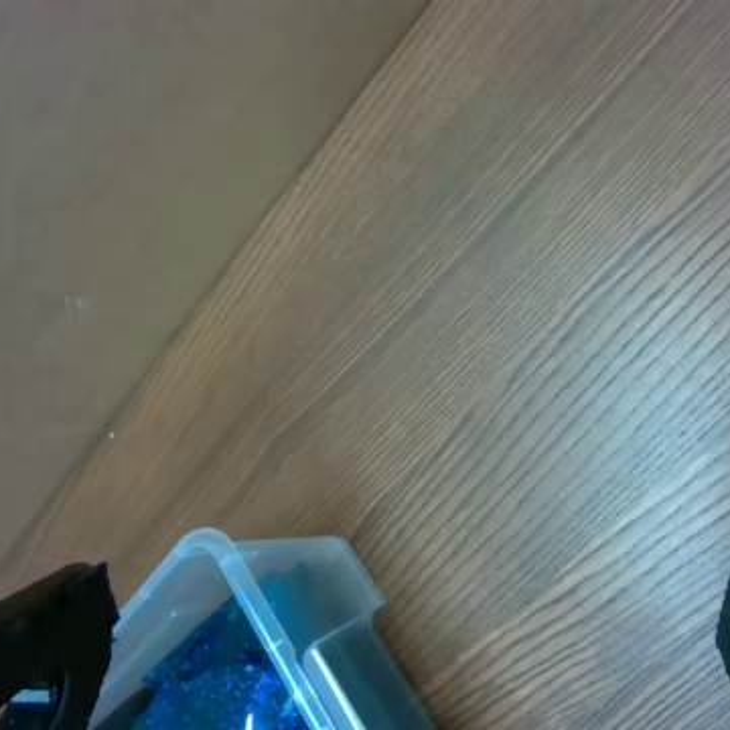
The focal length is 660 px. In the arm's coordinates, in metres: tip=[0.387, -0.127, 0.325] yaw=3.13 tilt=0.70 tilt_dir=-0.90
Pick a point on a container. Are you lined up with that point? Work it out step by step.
Container: at (351, 692)
Going straight down, the gripper lands at: (684, 470)
Offset right in the picture: about -0.180 m
Offset up in the picture: about -0.132 m
Picture right, in the arm's axes = (cos(yaw), sin(yaw)) = (cos(3.13), sin(3.13)) = (-1.000, 0.012)
Picture up, in the arm's axes = (-sin(yaw), cos(yaw)) = (-0.012, -1.000)
Move = offset right * picture right + offset up * picture up = -0.180 * (-1.000, 0.012) + (-0.132) * (-0.012, -1.000) = (0.182, 0.130) m
New position = tip + move = (0.387, -0.127) + (0.182, 0.130) = (0.569, 0.003) m
Distance to move = sqrt(0.182^2 + 0.130^2) = 0.224 m
Lined up (within 0.02 m)? 0.224 >= 0.02, so no
